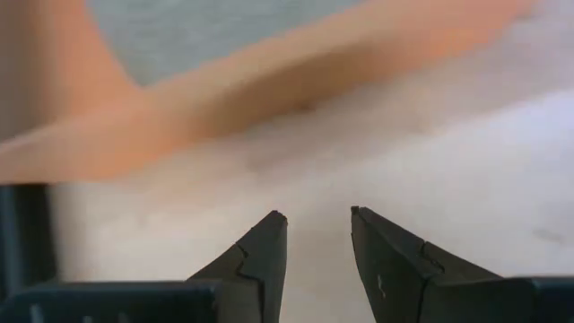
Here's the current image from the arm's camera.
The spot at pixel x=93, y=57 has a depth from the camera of 0.18 m.
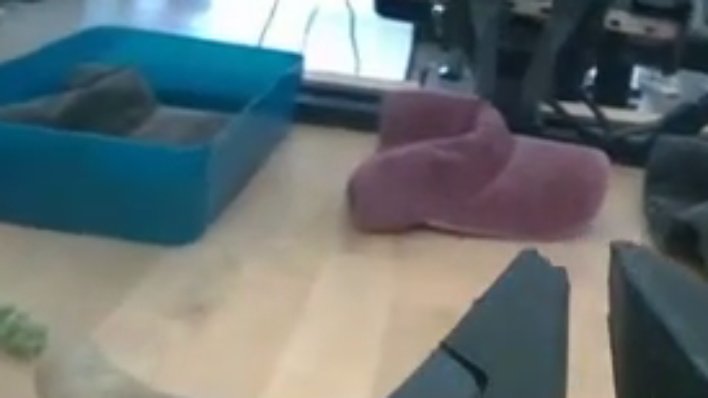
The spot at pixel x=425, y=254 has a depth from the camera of 0.55 m.
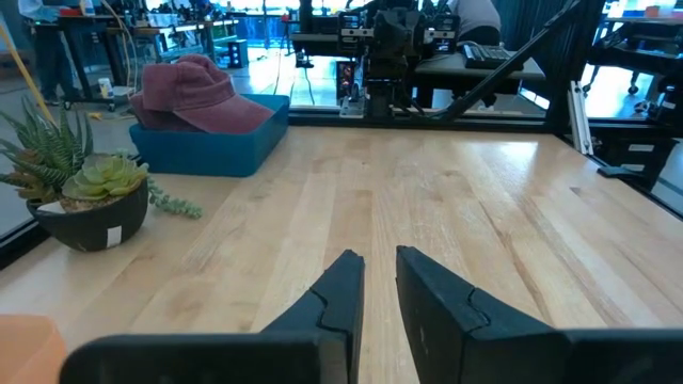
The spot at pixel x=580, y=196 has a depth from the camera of 0.46 m.
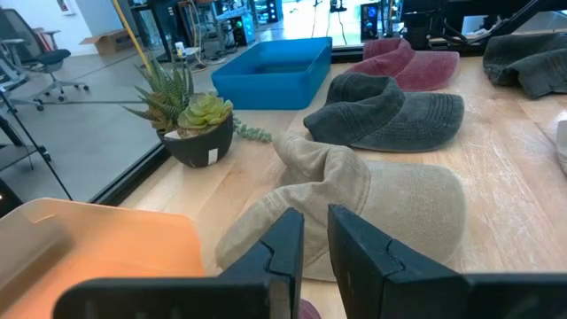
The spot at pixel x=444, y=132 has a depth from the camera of 0.35 m.
